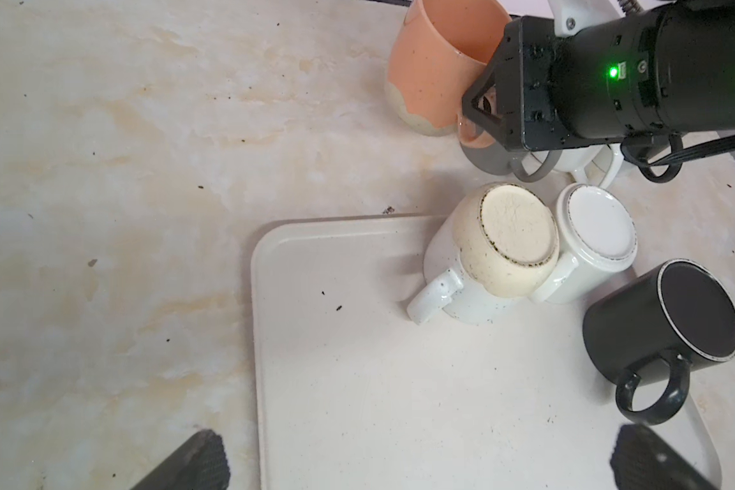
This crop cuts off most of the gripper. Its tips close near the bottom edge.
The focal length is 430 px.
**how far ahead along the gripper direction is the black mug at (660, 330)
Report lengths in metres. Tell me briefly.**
Still 0.196 meters.

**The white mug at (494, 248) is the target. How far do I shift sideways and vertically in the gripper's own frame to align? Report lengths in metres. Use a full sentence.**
It's 0.057 meters right and 0.071 meters down in the gripper's frame.

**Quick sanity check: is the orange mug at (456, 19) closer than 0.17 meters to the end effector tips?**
Nope

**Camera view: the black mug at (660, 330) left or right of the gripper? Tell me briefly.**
Right, judging by the image.

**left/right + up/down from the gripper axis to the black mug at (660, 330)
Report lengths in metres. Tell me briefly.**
It's 0.191 meters right and 0.138 meters down.

